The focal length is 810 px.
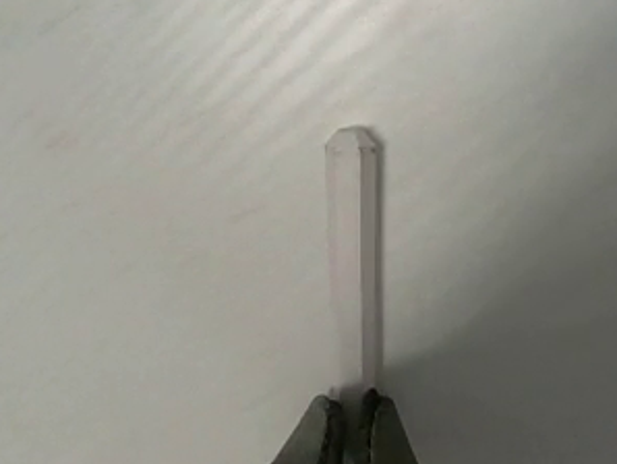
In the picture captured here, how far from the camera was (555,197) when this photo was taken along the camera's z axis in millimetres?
125

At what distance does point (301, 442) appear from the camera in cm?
11.8

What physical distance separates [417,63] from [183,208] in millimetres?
47

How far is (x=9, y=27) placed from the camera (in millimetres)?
143

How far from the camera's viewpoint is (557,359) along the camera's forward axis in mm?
132

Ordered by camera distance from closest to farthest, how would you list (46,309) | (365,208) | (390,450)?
(390,450), (365,208), (46,309)

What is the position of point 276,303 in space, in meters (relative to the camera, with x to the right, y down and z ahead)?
(-0.005, 0.013, 0.143)

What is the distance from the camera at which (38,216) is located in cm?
15.1

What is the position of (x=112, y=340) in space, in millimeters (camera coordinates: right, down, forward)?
(-36, 20, 154)

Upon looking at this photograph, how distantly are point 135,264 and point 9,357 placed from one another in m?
0.035

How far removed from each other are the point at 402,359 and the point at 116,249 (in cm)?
5.4

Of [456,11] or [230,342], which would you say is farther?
[230,342]

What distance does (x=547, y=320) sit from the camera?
0.428 ft

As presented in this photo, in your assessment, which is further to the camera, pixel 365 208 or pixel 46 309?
pixel 46 309

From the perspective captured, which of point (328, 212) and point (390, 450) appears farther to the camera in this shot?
point (328, 212)

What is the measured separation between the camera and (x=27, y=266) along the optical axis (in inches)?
6.09

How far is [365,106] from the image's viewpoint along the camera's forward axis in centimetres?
13.0

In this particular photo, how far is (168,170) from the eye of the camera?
0.142 m

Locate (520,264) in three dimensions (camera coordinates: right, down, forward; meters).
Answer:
(0.034, 0.005, 0.129)

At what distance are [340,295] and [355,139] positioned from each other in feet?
0.087

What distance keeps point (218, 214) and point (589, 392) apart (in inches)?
2.75

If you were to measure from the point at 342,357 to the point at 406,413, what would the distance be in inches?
0.60

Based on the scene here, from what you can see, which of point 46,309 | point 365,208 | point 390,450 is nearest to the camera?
point 390,450
